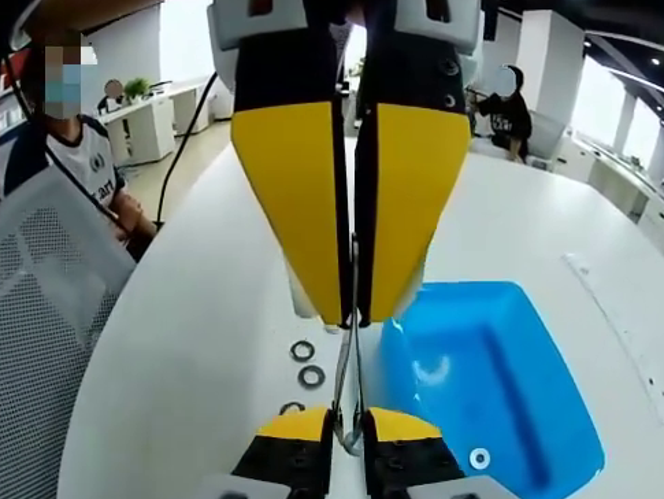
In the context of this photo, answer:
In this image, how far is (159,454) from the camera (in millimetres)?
131

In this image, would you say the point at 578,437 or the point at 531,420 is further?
the point at 531,420

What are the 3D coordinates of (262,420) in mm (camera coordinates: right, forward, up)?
(-48, 163, -111)

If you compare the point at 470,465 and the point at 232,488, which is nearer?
the point at 232,488

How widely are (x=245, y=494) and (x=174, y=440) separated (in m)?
0.146

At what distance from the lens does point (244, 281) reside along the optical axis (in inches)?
10.58

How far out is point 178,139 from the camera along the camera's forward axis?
348.8 centimetres

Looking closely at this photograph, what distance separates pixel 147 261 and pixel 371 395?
281mm

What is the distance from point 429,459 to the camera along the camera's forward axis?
6.1 cm

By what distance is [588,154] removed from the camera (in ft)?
6.408

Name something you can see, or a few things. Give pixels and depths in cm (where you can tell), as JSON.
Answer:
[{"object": "tweezers", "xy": [344, 374]}, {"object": "container", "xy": [514, 354], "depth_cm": 18.9}]

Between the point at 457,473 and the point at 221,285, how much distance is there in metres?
0.253

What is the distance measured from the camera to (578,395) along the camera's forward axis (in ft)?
0.383

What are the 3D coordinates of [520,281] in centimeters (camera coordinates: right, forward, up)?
(21.9, 28.5, -3.3)

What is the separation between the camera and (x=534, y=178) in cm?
61.6

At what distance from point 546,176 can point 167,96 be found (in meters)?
3.718

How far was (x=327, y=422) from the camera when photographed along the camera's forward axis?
8.7cm

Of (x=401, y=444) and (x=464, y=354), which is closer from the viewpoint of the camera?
(x=401, y=444)
